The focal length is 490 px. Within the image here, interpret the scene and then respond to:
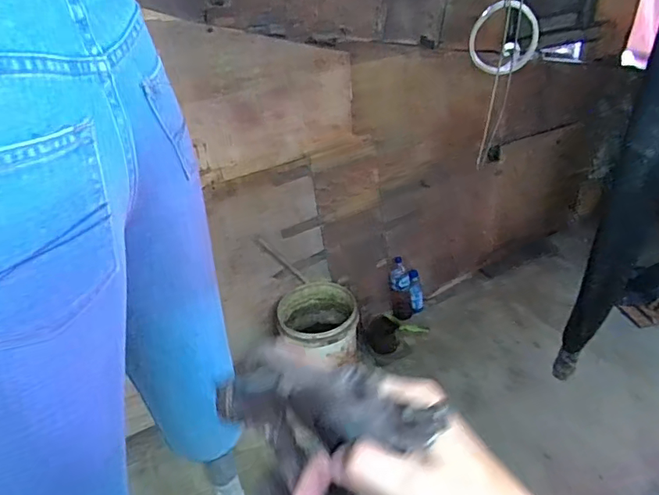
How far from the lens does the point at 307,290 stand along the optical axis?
206.8 cm

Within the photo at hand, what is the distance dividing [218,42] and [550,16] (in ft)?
4.608

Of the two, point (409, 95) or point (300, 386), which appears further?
point (409, 95)

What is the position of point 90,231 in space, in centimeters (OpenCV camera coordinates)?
(-14.9, -1.0, 30.7)

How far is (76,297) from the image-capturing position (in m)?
0.301

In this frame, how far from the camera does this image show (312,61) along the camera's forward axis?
1657mm

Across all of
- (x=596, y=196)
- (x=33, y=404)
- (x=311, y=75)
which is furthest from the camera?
(x=596, y=196)

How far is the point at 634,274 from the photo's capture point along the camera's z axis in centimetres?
250.1

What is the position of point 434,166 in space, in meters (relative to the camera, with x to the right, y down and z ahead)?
(0.447, -0.346, 2.090)

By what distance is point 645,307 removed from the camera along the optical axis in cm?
248.1

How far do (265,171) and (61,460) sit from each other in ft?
5.130

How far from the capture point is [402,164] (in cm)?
205.1

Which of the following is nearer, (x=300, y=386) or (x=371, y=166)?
(x=300, y=386)

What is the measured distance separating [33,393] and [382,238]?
2.000 metres

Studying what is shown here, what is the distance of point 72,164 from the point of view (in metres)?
0.286

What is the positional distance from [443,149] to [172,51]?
114.4 cm

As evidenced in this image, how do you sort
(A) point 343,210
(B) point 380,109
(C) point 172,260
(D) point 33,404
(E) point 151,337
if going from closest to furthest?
1. (D) point 33,404
2. (C) point 172,260
3. (E) point 151,337
4. (B) point 380,109
5. (A) point 343,210

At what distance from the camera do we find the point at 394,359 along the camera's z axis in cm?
217.1

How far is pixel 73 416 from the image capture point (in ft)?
1.075

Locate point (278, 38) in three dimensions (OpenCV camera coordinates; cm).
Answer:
(-16.3, -66.4, 155.0)

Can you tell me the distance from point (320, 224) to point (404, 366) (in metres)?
0.689

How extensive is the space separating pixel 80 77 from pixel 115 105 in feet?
0.124

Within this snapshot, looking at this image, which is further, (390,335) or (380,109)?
(390,335)
